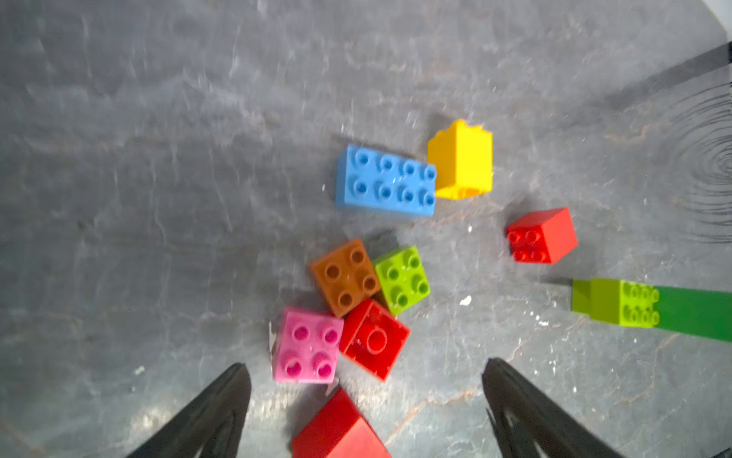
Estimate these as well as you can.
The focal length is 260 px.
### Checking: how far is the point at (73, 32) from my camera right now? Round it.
It's about 12 cm away.

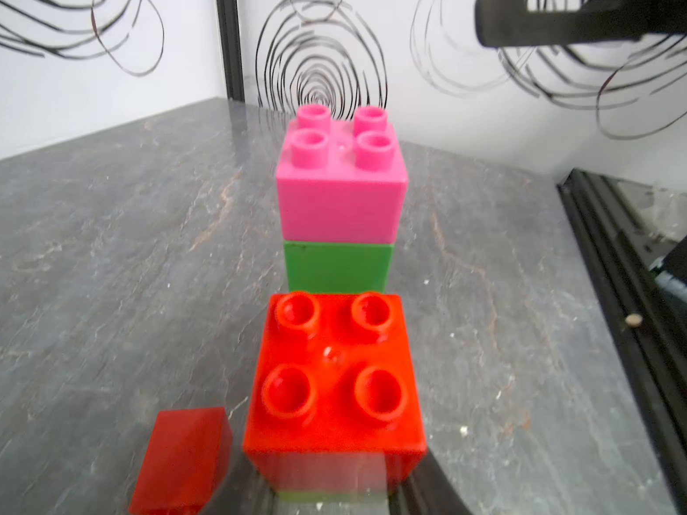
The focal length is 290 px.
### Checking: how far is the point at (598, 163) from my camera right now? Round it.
It's about 54 cm away.

